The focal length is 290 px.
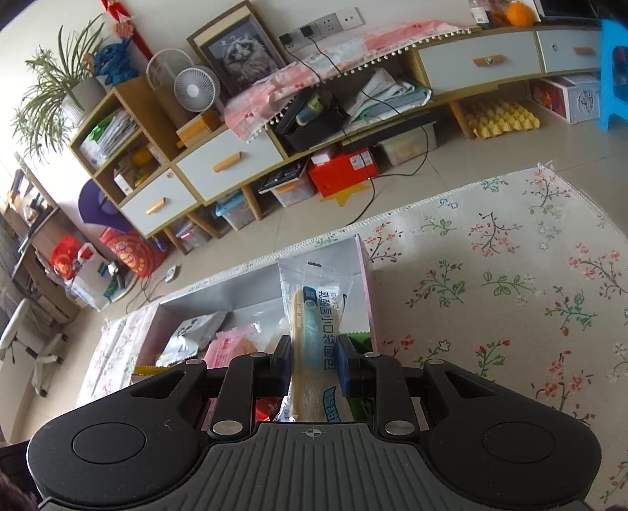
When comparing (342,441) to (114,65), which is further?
(114,65)

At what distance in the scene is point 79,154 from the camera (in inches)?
34.74

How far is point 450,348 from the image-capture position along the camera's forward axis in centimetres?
18.5

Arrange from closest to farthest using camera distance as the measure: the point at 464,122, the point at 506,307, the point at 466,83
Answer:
the point at 506,307, the point at 466,83, the point at 464,122

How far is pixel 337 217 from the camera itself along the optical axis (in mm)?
932

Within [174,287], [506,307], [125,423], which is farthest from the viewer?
[174,287]

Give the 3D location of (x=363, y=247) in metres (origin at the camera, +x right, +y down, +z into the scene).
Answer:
(0.040, -0.020, 0.239)

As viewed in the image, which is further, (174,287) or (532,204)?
(174,287)

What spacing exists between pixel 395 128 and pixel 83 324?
7.320 ft

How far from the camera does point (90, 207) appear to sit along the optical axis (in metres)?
1.074

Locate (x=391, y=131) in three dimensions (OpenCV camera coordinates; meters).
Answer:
(0.248, -0.457, 0.858)

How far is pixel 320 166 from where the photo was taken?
3.157 ft

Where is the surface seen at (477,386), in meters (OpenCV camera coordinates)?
(0.046, 0.033, 0.070)

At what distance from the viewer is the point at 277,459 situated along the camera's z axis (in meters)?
0.048

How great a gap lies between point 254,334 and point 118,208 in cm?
121.8

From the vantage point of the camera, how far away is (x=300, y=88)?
76.9 centimetres

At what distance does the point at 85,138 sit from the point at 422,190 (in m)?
1.338

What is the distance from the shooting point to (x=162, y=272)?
1320 millimetres

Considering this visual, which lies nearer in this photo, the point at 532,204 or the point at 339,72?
the point at 532,204

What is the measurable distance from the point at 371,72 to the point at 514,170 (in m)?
0.556

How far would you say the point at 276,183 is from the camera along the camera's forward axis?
1.010m

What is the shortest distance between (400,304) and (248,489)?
8.20 inches

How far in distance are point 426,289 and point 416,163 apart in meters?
0.839
